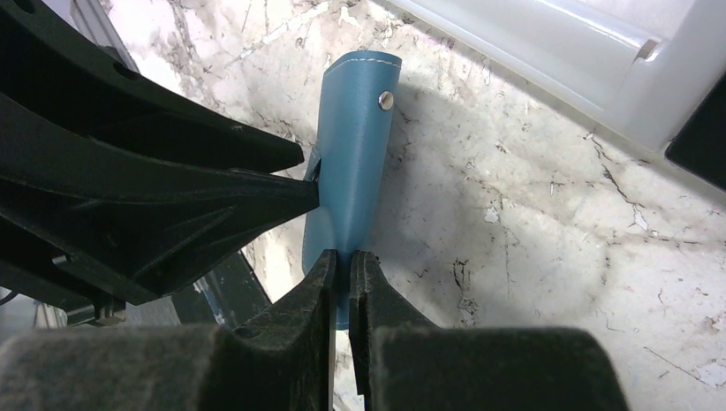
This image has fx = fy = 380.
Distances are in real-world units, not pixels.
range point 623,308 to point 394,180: 106 mm
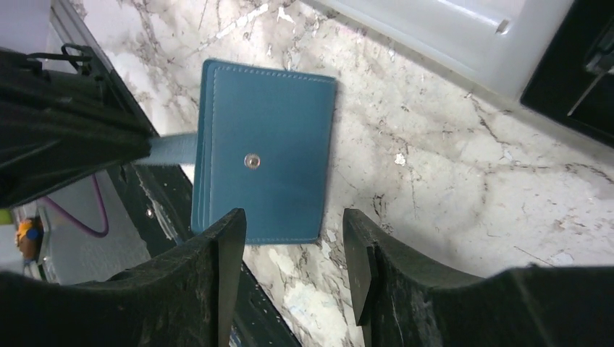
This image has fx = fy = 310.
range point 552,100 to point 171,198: 325 mm
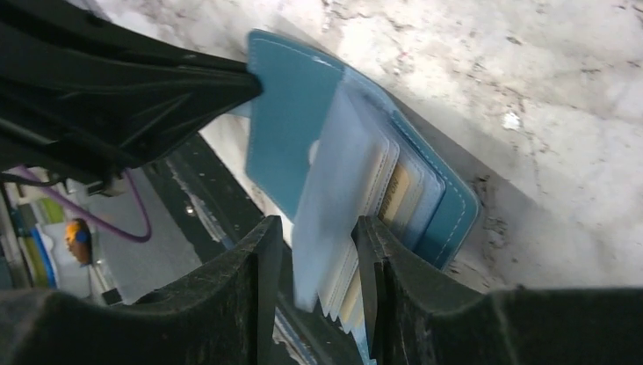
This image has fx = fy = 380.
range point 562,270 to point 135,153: 210 mm
